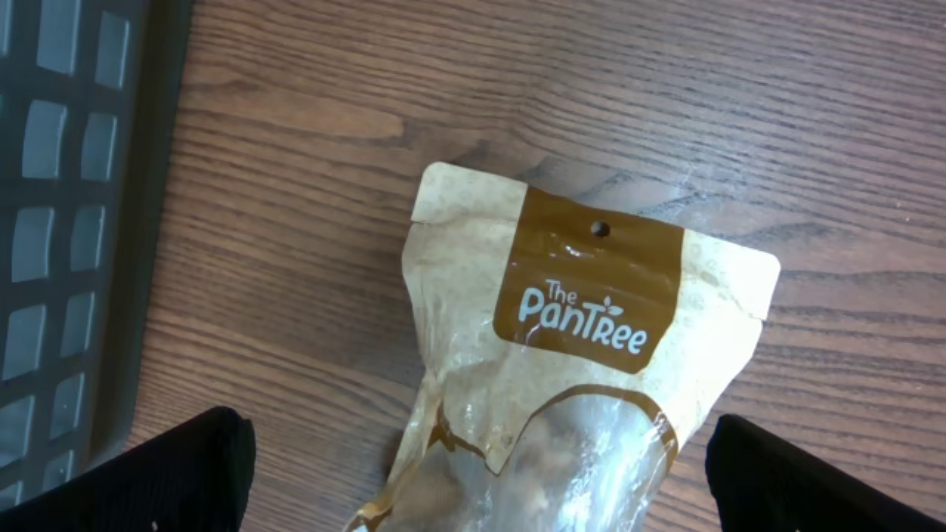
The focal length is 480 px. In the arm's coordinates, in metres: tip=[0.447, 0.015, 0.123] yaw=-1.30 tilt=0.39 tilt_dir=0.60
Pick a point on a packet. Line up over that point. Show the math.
Packet: pixel (593, 309)
Where the gripper would land: (502, 336)
Error right in the image ≈ 0.034 m
Error up in the image ≈ 0.010 m
Image right, in the arm's axes = (cos(yaw), sin(yaw)) = (cos(-1.30), sin(-1.30)) = (0.267, -0.964)
Image up, in the arm's axes = (-sin(yaw), cos(yaw)) = (0.964, 0.267)
Move = error right × image right + error up × image up = 0.034 × (0.267, -0.964) + 0.010 × (0.964, 0.267) = (0.019, -0.030) m
Goal = tip + move = (0.447, 0.015) + (0.019, -0.030) = (0.466, -0.015) m
Length of the move = √(0.019² + (-0.030)²) = 0.036 m
Lined up to begin with (within 0.02 m)? 0.036 ≥ 0.02, so no
